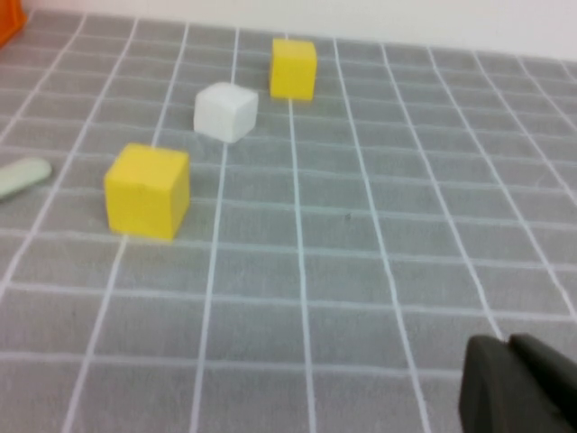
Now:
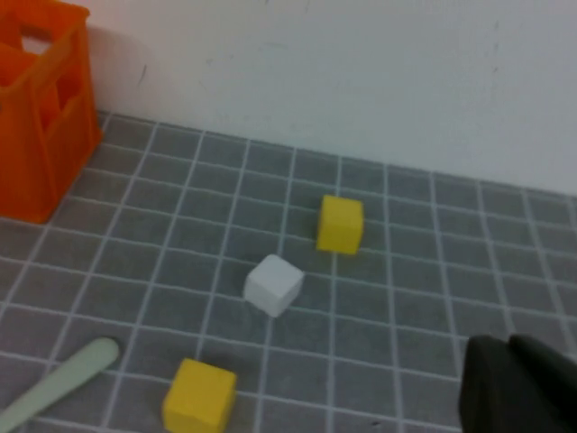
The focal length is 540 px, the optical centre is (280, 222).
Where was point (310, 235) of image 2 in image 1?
[262, 88]
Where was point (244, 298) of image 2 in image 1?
[195, 129]
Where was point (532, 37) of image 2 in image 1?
out of view
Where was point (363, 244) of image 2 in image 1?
[319, 92]
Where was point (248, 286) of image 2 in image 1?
[197, 109]
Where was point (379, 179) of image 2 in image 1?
[328, 48]
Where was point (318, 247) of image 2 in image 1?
[271, 95]
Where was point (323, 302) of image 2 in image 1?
[281, 132]
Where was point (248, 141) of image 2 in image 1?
[187, 23]
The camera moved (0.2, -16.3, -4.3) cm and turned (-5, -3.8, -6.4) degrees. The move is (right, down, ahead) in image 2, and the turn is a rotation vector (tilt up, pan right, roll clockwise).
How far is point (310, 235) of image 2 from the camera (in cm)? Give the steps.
Match in image 1: (262, 88)
Lens distortion: small
With the camera's turn undone = (262, 88) rotated by (5, 3.8, 6.4) degrees = (316, 37)
Disparity in y = 37 − 235 = -198 px
Pixels from centre = 37 − 222 = -185 px
Depth = (focal length × move down − pixels from centre × move ahead) / disparity = (540 × (-16.3) − (-185) × (-4.3)) / (-198) = (-8802 − 795.5) / (-198) = -9597.5 / (-198) = 48.5 cm
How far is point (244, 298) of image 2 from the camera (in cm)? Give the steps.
Match in image 1: (195, 129)
Lens distortion: small
With the camera's turn undone = (195, 129) rotated by (5, 3.8, 6.4) degrees = (244, 74)
Disparity in y = 74 − 298 = -224 px
Pixels from centre = 74 − 222 = -148 px
Depth = (focal length × move down − pixels from centre × move ahead) / disparity = (540 × (-16.3) − (-148) × (-4.3)) / (-224) = (-8802 − 636.4) / (-224) = -9438.4 / (-224) = 42.1 cm
